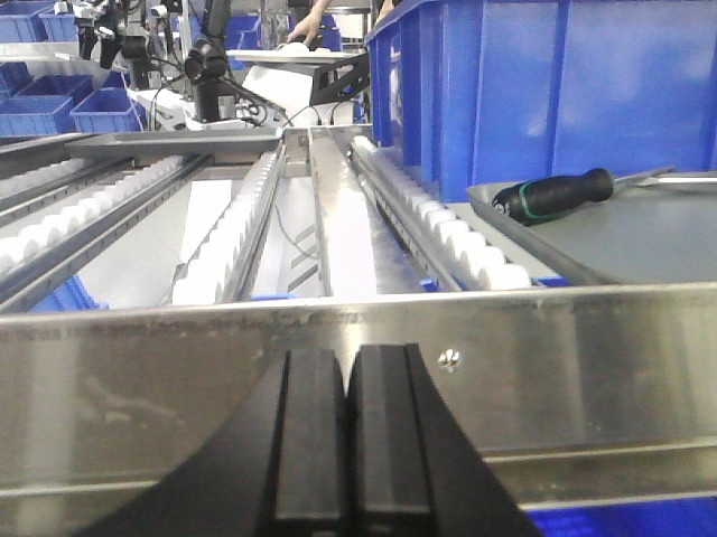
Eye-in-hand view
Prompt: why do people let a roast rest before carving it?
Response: so it keeps more of its juices

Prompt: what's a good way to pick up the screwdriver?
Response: grip it around the dark handle

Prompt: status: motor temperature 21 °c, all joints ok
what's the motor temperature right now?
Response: the motor temperature is 21 °c.

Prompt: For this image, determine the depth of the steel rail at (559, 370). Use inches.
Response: 8.5 inches

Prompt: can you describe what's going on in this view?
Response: a metal frame with rows of white rollers fills most of the view, with the dark gripper tips in front of it. a screwdriver lies on a grey surface to the right, next to a big blue container. there are more blue bins and some equipment in the background.

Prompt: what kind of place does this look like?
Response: a workshop or industrial workstation

